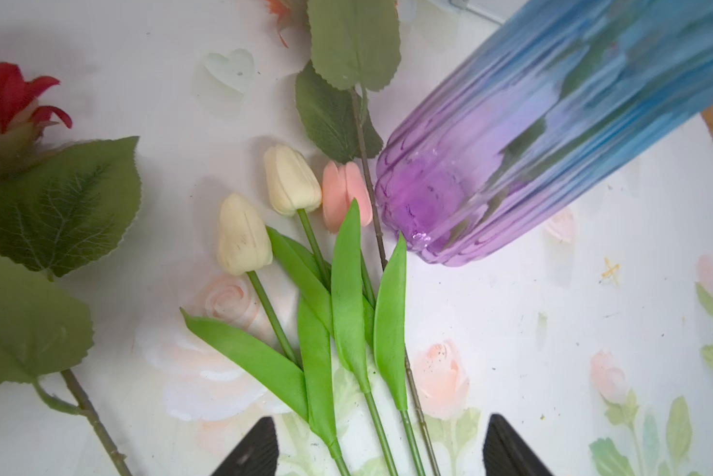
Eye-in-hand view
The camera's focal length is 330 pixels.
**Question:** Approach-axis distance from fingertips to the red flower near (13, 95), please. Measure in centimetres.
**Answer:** 10.2 cm

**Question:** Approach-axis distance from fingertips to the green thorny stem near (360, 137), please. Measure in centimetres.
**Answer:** 17.8 cm

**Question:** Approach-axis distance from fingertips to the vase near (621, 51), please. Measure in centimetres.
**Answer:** 5.2 cm

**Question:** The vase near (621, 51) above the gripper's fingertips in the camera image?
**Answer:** yes

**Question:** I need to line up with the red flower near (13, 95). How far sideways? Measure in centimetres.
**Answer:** left by 17.1 cm

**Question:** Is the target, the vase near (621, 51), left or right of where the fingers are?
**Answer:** right

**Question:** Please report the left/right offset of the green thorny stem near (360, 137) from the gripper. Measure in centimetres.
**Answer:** left by 1.7 cm

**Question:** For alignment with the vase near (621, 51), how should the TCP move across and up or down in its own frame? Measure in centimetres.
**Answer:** right by 7.2 cm, up by 9.5 cm

